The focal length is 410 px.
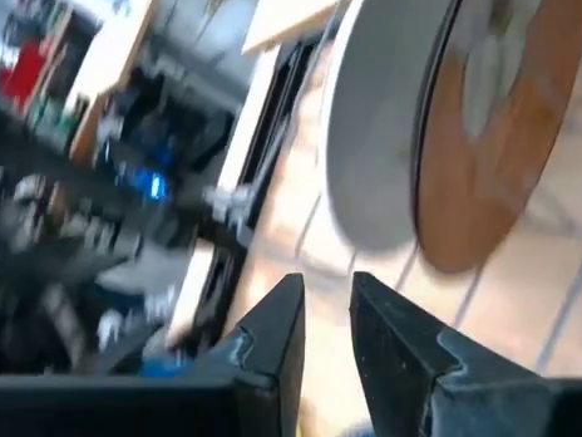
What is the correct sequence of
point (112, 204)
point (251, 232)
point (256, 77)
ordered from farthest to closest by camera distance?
point (256, 77), point (251, 232), point (112, 204)

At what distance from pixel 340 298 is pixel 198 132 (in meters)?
2.316

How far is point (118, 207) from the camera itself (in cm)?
56.5

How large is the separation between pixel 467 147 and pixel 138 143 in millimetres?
2661

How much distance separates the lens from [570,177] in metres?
0.338

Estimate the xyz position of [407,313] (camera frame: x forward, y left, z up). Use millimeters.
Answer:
(79, -22, -18)

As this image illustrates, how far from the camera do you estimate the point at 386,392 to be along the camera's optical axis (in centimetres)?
8.1

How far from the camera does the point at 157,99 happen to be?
2551 millimetres

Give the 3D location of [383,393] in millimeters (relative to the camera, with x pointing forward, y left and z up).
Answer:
(84, -19, -36)

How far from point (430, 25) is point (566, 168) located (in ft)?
0.747

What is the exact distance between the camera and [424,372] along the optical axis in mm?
63

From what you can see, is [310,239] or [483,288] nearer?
[483,288]

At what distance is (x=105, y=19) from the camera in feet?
6.068

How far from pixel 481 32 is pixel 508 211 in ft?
0.490

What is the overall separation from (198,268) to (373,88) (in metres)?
0.612

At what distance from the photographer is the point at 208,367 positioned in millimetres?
61

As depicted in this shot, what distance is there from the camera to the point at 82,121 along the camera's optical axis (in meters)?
1.950

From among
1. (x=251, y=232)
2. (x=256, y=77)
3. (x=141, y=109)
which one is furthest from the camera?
(x=141, y=109)

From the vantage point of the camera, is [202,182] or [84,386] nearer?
[84,386]

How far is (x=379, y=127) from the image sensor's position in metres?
0.216

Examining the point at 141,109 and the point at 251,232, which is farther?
the point at 141,109

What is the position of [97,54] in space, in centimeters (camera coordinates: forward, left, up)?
(230.7, 109.5, 92.4)

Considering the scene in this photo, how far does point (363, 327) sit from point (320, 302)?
0.427 metres
